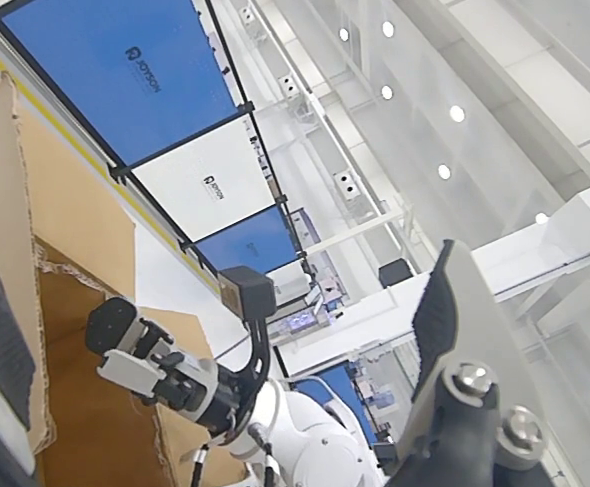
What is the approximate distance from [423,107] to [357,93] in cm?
155.6

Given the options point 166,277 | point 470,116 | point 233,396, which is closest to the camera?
point 233,396

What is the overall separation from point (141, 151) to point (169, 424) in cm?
301.4

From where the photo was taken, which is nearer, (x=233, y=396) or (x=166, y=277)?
(x=233, y=396)

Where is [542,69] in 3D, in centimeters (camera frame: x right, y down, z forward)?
(385.4, -273.9, 801.4)

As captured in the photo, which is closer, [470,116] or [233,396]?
[233,396]

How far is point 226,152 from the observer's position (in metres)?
3.623

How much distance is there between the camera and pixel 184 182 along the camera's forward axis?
12.227 ft

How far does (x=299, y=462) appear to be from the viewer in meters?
0.434

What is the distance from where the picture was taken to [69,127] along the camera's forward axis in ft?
9.021

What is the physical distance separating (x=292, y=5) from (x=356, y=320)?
718.0 cm

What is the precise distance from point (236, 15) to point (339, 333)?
6839mm

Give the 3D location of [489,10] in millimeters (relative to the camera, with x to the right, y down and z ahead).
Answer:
(3282, -3963, 8491)

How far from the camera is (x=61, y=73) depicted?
2471mm

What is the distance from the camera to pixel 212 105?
3172 mm

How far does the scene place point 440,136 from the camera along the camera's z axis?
9559 millimetres

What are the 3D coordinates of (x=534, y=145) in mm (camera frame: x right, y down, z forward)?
(3802, -1581, 8277)

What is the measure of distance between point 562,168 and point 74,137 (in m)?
7.557

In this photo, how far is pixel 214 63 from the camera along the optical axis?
288.7cm

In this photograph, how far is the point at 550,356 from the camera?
9494 millimetres

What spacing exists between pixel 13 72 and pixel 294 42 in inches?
347.13

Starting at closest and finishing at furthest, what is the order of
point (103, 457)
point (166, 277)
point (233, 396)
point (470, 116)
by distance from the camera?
point (233, 396) < point (103, 457) < point (166, 277) < point (470, 116)

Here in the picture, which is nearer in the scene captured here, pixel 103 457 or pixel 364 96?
pixel 103 457
